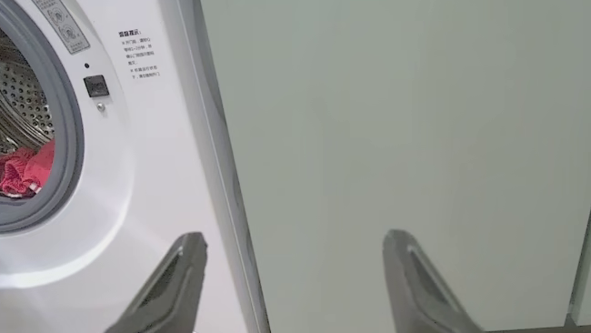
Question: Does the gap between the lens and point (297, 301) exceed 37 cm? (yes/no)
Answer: Yes

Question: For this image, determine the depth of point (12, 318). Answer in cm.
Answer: 65.4 cm or so.

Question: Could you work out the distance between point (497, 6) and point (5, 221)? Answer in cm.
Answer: Around 65.7 cm.

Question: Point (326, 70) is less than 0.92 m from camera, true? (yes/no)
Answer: Yes

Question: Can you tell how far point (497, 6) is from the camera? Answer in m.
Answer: Somewhere near 0.453 m.

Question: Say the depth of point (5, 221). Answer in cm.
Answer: Somewhere near 60.3 cm.

